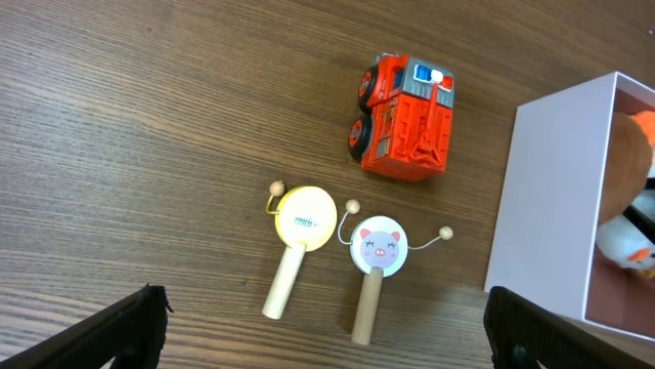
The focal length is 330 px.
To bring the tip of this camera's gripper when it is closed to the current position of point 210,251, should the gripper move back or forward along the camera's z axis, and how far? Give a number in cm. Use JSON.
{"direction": "forward", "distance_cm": 15.1}

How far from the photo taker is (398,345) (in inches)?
11.15

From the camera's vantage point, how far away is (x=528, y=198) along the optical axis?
294 millimetres

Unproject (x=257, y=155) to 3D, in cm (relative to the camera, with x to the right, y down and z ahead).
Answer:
(-5.6, -2.4, 26.2)

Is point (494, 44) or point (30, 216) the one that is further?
point (494, 44)

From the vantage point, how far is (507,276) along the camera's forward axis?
29.2 cm

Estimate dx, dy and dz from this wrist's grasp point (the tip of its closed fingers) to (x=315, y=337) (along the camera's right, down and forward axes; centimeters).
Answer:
(-0.9, 8.7, 16.8)

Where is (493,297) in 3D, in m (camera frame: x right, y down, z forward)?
(0.046, 0.031, 0.092)

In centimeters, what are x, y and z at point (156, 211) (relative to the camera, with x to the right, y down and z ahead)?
(-12.4, 1.9, 23.8)

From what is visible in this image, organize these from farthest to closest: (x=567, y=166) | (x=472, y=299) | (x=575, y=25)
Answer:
(x=575, y=25) → (x=472, y=299) → (x=567, y=166)

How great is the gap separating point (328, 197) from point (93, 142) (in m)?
0.17

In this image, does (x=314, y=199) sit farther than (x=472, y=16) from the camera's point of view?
No

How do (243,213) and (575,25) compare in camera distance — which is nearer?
(243,213)

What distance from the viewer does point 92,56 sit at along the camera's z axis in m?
0.23

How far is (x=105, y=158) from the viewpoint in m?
0.23

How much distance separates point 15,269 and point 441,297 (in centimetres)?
31.9

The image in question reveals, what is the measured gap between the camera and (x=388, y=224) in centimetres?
27.9

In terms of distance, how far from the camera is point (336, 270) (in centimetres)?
27.3

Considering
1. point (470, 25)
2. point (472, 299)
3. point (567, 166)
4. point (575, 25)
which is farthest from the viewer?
point (575, 25)

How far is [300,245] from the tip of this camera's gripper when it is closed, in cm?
15.7

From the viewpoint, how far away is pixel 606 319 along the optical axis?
0.35 m

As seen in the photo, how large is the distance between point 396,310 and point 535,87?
275 mm

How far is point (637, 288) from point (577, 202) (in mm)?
205

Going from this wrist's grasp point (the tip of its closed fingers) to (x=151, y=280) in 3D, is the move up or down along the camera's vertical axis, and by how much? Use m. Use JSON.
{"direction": "down", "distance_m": 0.033}

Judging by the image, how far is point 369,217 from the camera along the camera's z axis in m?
0.28

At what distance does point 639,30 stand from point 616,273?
0.30 metres

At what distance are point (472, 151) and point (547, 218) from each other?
8.9cm
